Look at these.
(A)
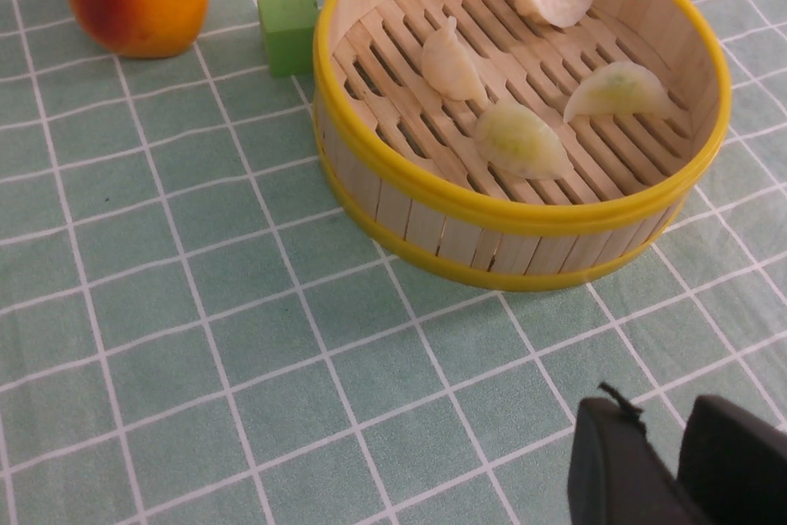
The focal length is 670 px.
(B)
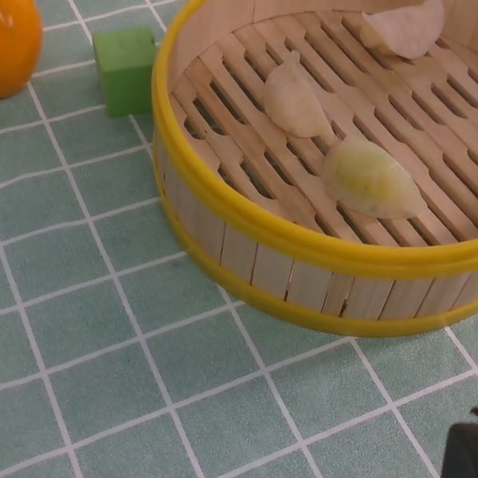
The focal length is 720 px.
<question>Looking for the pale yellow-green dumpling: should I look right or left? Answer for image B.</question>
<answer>right</answer>
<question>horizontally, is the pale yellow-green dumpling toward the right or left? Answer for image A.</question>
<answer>right</answer>
